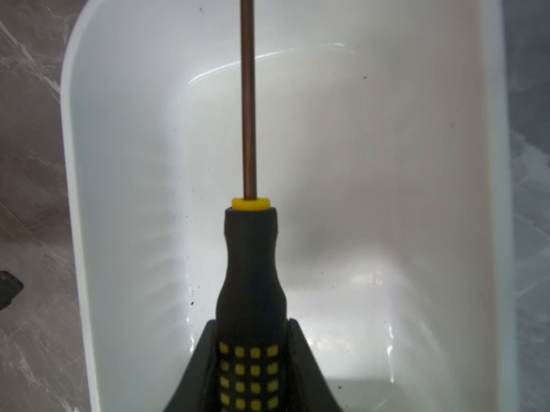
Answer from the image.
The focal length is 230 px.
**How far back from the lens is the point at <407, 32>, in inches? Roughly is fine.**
5 inches

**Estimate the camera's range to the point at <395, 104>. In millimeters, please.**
130 millimeters

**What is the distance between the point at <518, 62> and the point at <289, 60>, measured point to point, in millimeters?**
113 millimeters

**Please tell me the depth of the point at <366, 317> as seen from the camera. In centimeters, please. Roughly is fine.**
14 centimeters

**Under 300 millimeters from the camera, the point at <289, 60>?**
Yes

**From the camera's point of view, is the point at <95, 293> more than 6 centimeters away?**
Yes

